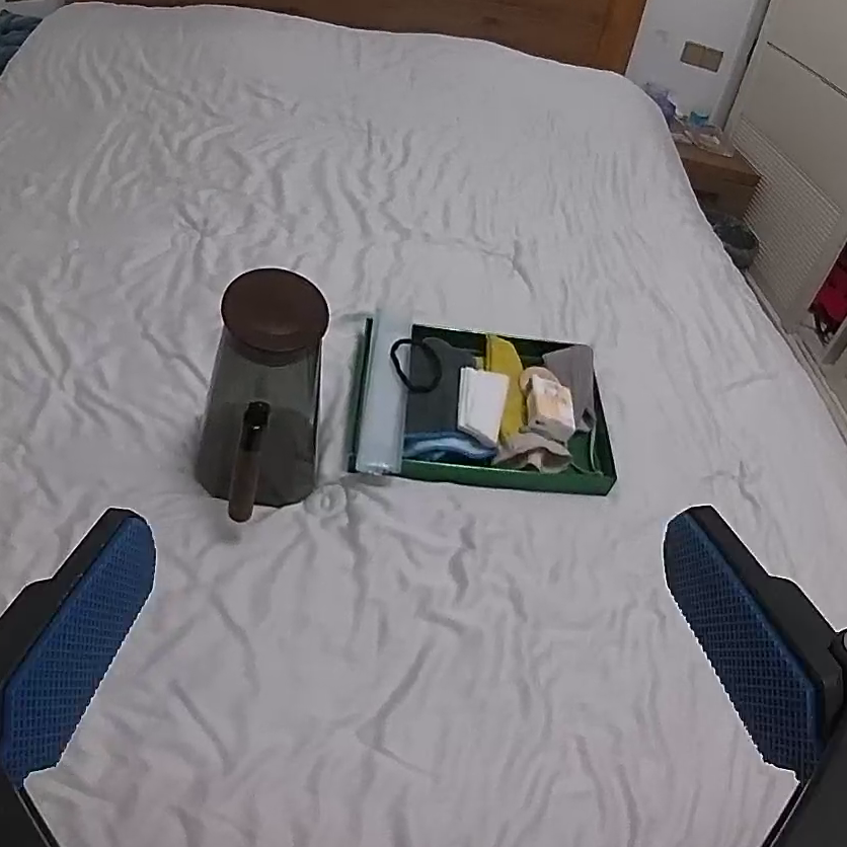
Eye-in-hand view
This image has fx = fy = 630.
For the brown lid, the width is 8.1 cm.
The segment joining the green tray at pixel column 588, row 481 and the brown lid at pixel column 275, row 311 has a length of 34.0 cm.
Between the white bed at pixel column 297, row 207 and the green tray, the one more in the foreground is the green tray.
